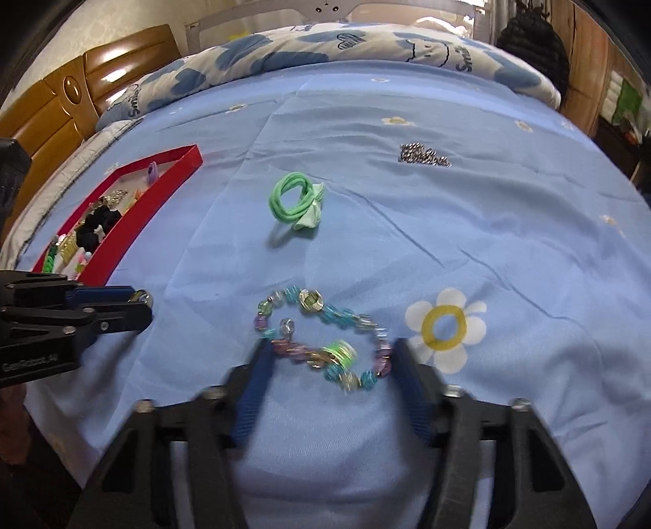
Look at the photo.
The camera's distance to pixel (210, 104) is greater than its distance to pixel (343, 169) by 242 mm.
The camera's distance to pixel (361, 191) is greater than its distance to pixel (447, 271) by 54 mm.
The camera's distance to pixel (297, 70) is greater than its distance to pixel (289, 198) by 387 mm.
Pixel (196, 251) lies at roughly 167 mm from the camera.
